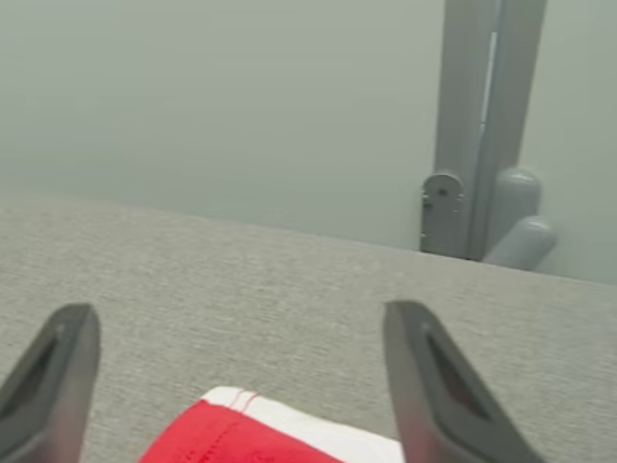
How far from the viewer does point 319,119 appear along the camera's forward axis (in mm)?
665

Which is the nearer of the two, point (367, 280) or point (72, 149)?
point (367, 280)

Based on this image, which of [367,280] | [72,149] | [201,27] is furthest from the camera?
[72,149]

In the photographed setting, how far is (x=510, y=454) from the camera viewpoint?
82 millimetres

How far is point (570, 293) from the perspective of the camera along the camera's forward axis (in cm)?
37.4

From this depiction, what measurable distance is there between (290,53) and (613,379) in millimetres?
409

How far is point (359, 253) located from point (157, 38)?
0.362 metres

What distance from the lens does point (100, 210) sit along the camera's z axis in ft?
1.459

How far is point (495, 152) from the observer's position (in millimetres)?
646

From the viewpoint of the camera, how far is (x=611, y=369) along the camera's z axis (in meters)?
0.324

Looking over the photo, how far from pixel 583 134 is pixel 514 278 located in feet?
0.902

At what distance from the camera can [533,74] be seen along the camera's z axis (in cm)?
59.7

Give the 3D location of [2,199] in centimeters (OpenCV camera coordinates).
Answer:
(-20.2, -2.2, 46.2)

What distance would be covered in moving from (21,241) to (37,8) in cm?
36.9

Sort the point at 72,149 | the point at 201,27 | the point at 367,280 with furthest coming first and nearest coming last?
the point at 72,149
the point at 201,27
the point at 367,280

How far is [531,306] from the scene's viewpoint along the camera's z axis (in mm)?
364

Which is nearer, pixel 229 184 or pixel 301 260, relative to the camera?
pixel 301 260

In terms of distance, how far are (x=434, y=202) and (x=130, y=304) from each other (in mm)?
385

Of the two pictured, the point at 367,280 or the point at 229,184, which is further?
the point at 229,184

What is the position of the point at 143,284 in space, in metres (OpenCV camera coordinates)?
(-0.087, 0.028, 0.376)

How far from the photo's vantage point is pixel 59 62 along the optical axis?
2.374 feet

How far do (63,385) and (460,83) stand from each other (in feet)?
1.831

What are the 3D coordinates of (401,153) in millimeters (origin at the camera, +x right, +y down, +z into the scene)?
(81, -69, 660)
